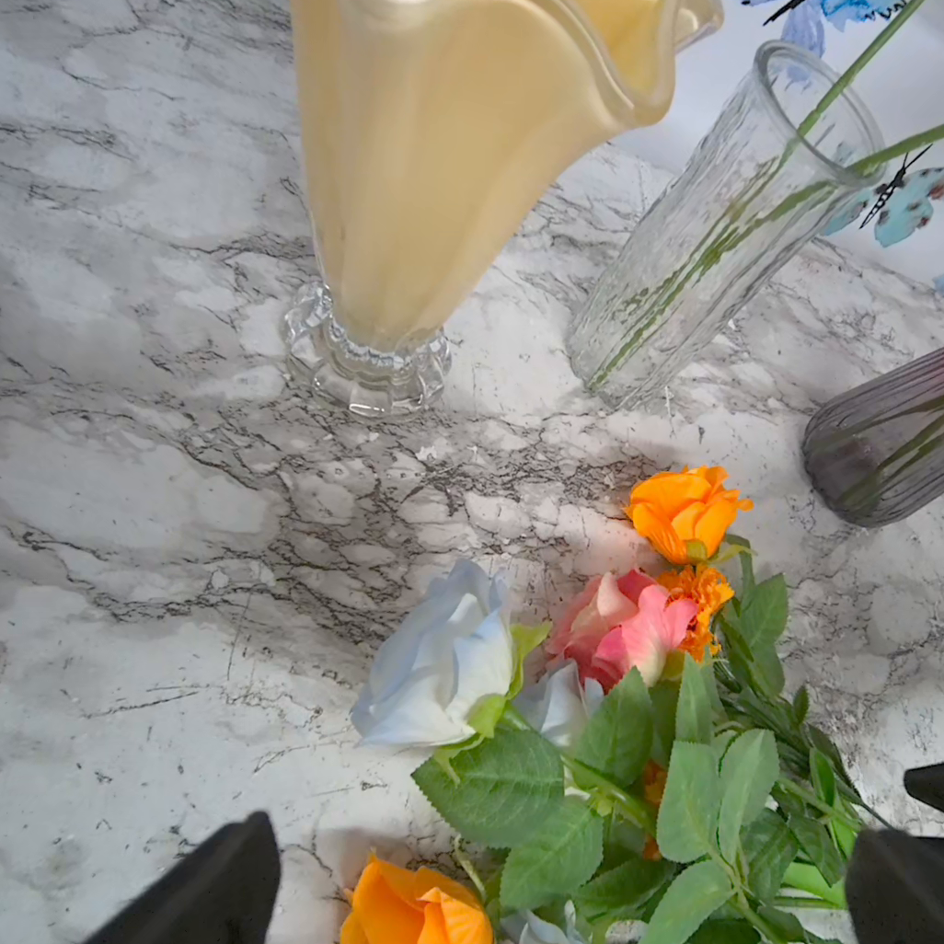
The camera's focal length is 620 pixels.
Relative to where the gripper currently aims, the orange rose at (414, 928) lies 2.2 inches to the left and 5.9 inches down.
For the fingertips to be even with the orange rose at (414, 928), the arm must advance 3.1 inches.
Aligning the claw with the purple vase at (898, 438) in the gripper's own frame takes 9.0 inches to the right and 2.5 inches down.
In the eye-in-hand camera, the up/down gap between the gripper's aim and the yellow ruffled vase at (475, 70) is 4.3 inches up.
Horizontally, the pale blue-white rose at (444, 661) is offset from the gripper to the left.
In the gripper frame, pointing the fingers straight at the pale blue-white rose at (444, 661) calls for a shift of 1.5 inches to the left and 2.0 inches down.
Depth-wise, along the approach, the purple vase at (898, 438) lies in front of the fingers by 13.0 inches.
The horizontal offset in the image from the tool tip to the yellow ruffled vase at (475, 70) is 0.9 inches to the left.
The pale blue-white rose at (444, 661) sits 8.3 inches from the camera.
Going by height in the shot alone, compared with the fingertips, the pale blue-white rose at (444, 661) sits higher.
